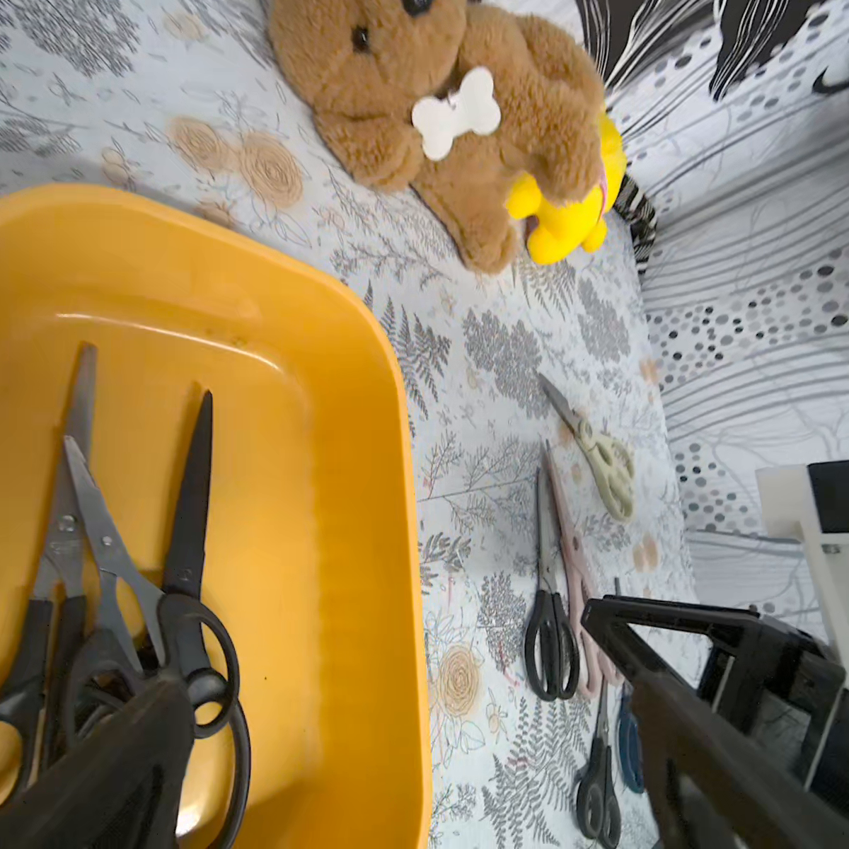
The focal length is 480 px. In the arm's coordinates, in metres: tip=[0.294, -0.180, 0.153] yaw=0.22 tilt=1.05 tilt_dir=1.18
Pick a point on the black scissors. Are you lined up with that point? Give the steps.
Black scissors: pixel (552, 679)
Where the gripper would land, going straight down: (167, 652)
Offset right in the picture ~ 0.297 m
Offset up in the picture ~ -0.037 m
Picture right, in the arm's axes = (cos(yaw), sin(yaw)) = (cos(0.22), sin(0.22)) = (0.976, 0.218)
Picture up, in the arm's axes = (-sin(yaw), cos(yaw)) = (-0.218, 0.976)
Move = offset right * picture right + offset up * picture up = 0.297 * (0.976, 0.218) + (-0.037) * (-0.218, 0.976) = (0.298, 0.029) m
Goal = tip + move = (0.294, -0.180) + (0.298, 0.029) = (0.592, -0.151) m
Length of the move = sqrt(0.298**2 + 0.029**2) = 0.299 m
Lined up (within 0.02 m)? 0.299 >= 0.02, so no
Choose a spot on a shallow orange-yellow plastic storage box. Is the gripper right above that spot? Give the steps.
Shallow orange-yellow plastic storage box: pixel (66, 267)
Where the gripper would land, going straight down: (167, 652)
Offset right in the picture ~ -0.057 m
Offset up in the picture ~ 0.124 m
Picture right, in the arm's axes = (cos(yaw), sin(yaw)) = (cos(0.22), sin(0.22)) = (0.976, 0.218)
Picture up, in the arm's axes = (-sin(yaw), cos(yaw)) = (-0.218, 0.976)
Move = offset right * picture right + offset up * picture up = -0.057 * (0.976, 0.218) + 0.124 * (-0.218, 0.976) = (-0.083, 0.109) m
Goal = tip + move = (0.294, -0.180) + (-0.083, 0.109) = (0.211, -0.071) m
Length of the move = sqrt((-0.083)**2 + 0.109**2) = 0.137 m
Lined up (within 0.02 m)? 0.137 >= 0.02, so no
